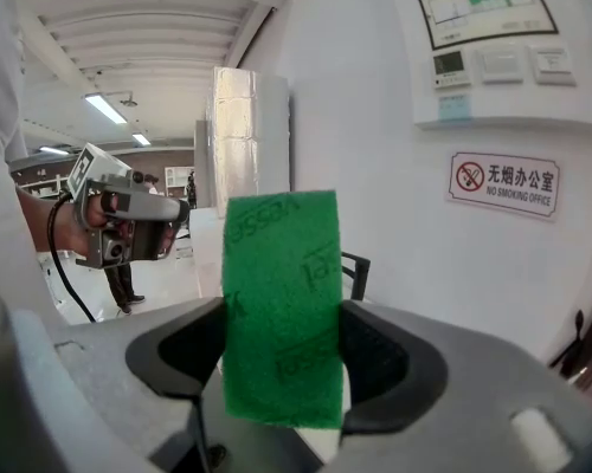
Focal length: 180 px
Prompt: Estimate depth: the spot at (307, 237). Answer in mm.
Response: 111 millimeters

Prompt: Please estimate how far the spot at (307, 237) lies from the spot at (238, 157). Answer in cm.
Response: 73.2 centimeters

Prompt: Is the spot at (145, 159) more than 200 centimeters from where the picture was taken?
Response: yes

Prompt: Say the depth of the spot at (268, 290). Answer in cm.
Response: 10.9 centimeters

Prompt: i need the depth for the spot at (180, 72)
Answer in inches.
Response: 56.6 inches

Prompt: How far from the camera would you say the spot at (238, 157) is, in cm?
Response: 70.5 centimeters

